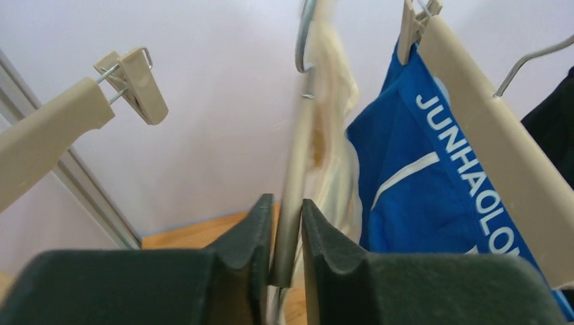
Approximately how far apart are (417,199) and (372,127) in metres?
0.096

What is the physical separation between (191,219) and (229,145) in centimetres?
22.3

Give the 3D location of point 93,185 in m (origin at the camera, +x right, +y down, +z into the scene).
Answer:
(-0.330, 0.034, 0.480)

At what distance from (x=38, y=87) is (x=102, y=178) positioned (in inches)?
6.90

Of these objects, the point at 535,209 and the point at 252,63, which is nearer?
the point at 535,209

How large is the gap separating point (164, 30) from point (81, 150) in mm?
232

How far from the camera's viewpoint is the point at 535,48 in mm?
603

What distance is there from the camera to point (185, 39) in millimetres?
381

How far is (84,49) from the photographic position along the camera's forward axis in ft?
1.163

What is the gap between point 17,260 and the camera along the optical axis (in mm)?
322

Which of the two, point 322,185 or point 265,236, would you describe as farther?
point 322,185

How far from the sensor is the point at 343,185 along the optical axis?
184 millimetres

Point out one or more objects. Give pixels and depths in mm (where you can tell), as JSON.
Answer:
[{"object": "pale strip", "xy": [298, 163], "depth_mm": 143}, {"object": "unused hanger clip", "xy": [135, 84]}]

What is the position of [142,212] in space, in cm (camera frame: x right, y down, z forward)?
(-30.0, 9.5, 58.2)

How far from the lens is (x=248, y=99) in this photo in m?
0.472

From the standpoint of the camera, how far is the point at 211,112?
0.468 metres

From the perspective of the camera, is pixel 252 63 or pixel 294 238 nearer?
pixel 294 238

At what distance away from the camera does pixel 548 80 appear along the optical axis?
70.3cm
